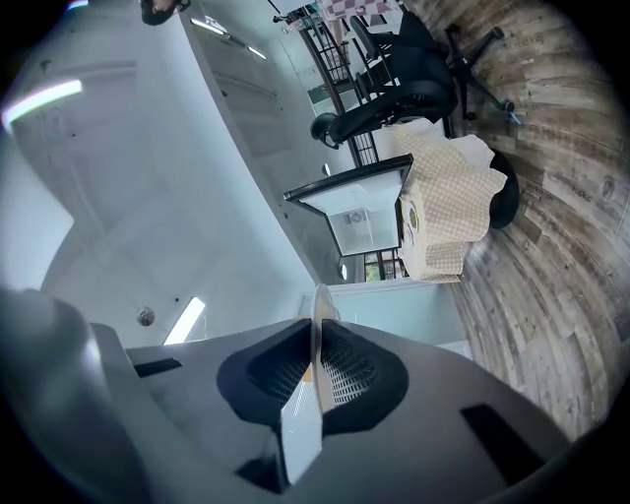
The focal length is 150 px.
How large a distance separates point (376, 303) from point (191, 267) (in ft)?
9.92

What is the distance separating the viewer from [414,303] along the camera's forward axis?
6.227 feet

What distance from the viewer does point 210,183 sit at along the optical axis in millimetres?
1825

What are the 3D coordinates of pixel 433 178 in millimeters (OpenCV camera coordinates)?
(434, -265, 439)

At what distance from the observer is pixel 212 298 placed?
2.20 m

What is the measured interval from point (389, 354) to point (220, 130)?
2269 millimetres

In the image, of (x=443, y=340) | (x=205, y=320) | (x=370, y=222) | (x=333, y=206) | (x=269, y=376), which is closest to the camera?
(x=269, y=376)

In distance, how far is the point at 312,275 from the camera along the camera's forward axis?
266.5cm

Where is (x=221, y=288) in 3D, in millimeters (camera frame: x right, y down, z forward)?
(-1733, 715, 2401)

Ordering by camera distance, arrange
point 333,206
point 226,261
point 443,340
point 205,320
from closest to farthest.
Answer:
point 333,206
point 443,340
point 205,320
point 226,261

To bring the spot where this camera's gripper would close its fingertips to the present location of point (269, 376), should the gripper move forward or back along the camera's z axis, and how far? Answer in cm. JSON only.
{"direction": "back", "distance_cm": 4.4}

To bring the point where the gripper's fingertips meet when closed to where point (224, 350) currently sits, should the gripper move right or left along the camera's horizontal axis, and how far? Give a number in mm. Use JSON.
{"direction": "left", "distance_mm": 37}

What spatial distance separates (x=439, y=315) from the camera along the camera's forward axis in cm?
162.5

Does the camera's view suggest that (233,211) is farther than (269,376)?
Yes

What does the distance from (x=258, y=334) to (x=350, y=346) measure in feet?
0.17

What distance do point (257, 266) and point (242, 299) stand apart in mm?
748

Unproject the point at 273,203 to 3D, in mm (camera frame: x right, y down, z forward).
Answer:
(-599, -636, 1939)

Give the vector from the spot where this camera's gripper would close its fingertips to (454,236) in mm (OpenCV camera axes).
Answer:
(552, -105, 360)

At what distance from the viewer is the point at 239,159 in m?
1.52

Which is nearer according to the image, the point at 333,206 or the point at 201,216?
the point at 333,206

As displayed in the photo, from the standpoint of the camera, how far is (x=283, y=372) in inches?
2.86

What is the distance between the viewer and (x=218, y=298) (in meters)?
2.29

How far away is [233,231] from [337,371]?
2.71m

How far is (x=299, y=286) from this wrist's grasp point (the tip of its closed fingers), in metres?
2.91

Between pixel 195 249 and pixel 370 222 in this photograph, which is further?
pixel 195 249

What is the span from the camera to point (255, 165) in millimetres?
1670

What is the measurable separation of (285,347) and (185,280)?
2782mm
